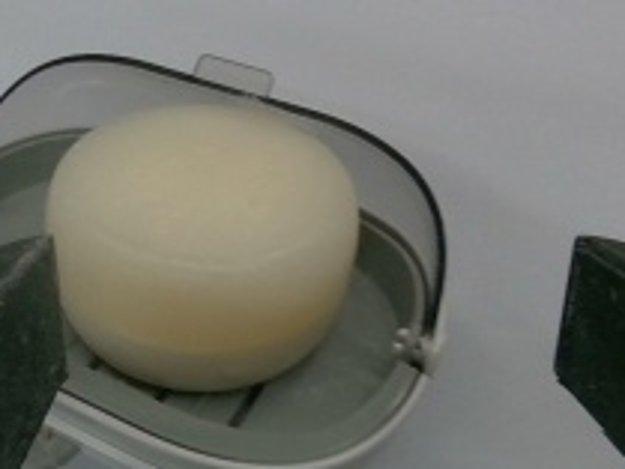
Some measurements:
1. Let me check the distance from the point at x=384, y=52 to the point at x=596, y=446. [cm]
The real-world distance between the point at x=384, y=52 and the point at x=596, y=446 is approximately 14.1 cm.
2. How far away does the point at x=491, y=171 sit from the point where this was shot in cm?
The distance between the lens and the point at x=491, y=171 is 20.5 cm.
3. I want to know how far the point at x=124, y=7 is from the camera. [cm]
Along the camera's viewing axis, the point at x=124, y=7 is 25.5 cm out.
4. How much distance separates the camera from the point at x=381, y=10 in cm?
The point at x=381, y=10 is at a depth of 24.0 cm.
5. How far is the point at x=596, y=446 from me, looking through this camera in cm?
The distance from the camera to the point at x=596, y=446 is 16.6 cm.
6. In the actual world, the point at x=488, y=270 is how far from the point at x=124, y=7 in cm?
The point at x=488, y=270 and the point at x=124, y=7 sit about 17.3 cm from each other.
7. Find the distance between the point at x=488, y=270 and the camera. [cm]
The camera sees the point at x=488, y=270 at a depth of 19.0 cm.
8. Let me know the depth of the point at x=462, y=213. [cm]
The point at x=462, y=213 lies at roughly 19.9 cm from the camera.
